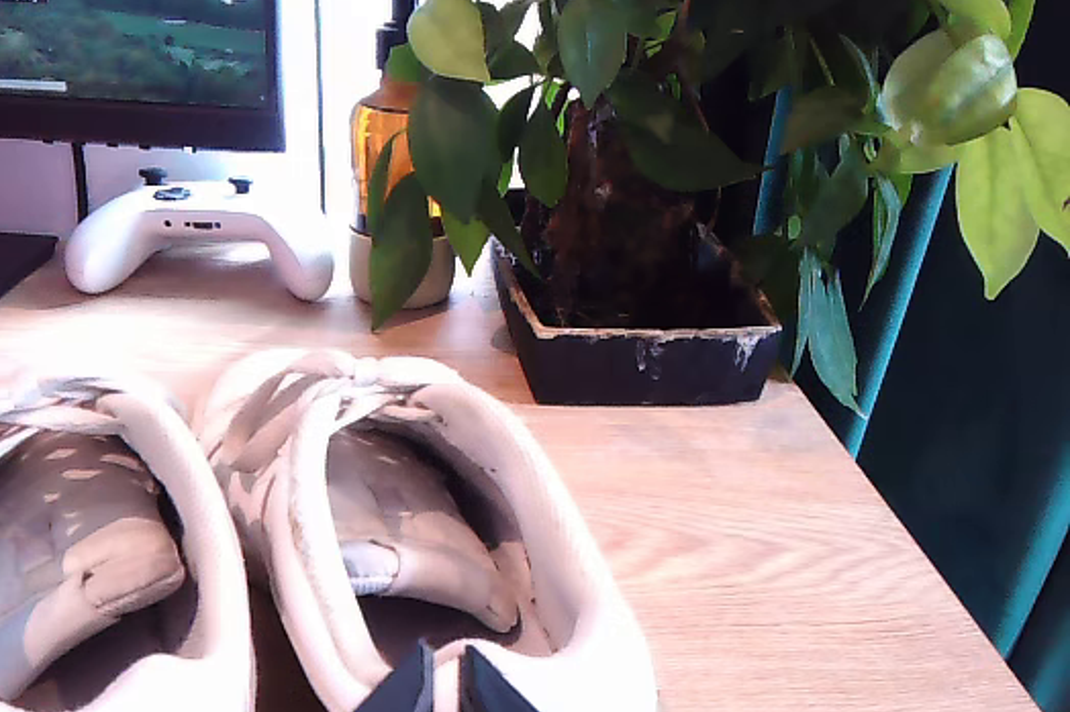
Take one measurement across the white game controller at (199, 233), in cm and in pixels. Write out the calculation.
Actual size ~ 14.9 cm
Opposite edges: (75, 230), (330, 237)
Apparent size = sqrt((330 - 75)**2 + (237 - 230)**2) = 255 px
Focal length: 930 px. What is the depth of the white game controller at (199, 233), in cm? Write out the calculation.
Depth = focal length * actual size / apparent size = 930 * 14.9 / 255 = 54.3 cm
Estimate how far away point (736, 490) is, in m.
0.40
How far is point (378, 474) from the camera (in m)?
0.29
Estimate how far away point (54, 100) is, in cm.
41.8
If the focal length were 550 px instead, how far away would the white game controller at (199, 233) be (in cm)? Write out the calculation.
Depth = focal length * actual size / apparent size = 550 * 14.9 / 255 = 32.1 cm
